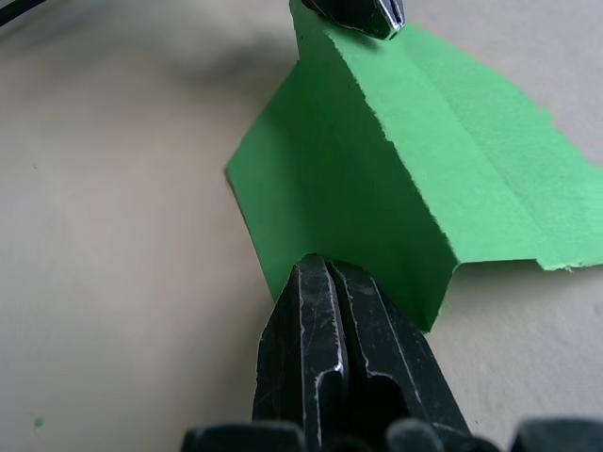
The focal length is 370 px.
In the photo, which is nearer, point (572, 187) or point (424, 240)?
point (424, 240)

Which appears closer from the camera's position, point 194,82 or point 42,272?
point 42,272

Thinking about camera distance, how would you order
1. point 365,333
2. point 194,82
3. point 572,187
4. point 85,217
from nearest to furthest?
1. point 365,333
2. point 572,187
3. point 85,217
4. point 194,82

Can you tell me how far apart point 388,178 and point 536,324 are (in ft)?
0.170

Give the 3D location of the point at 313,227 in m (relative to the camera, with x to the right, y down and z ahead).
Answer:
(0.003, 0.001, 0.110)

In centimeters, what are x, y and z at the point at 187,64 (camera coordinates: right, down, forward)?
(-4.9, -6.9, 16.0)

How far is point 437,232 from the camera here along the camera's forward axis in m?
0.073

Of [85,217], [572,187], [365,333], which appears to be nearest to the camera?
[365,333]

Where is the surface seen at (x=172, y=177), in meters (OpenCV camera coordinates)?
(-0.046, -0.016, 0.131)

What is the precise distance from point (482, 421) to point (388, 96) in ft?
0.272

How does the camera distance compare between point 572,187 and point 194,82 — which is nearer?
point 572,187

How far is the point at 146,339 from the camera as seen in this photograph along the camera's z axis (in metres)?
0.103

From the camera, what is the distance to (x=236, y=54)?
0.522ft

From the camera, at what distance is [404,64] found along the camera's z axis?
11.7 centimetres

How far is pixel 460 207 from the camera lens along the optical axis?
7.9 centimetres

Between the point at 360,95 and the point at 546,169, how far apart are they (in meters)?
0.058

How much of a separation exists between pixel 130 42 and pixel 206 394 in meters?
0.160

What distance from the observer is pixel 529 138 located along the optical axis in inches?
4.39

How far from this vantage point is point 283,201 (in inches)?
4.57

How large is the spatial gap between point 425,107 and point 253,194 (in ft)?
0.189

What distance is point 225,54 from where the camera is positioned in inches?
6.30

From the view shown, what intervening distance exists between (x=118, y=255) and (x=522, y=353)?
4.66 inches

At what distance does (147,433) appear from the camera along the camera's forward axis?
0.300 feet
